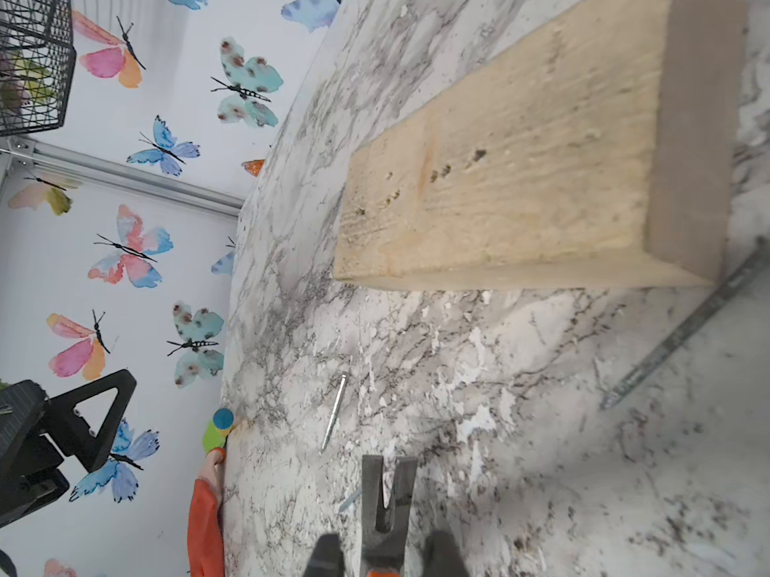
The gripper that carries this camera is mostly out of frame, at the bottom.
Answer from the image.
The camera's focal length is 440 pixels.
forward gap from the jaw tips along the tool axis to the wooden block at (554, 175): 7.7 cm.
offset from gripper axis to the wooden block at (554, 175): 5.5 cm to the right / 6.1 cm up.
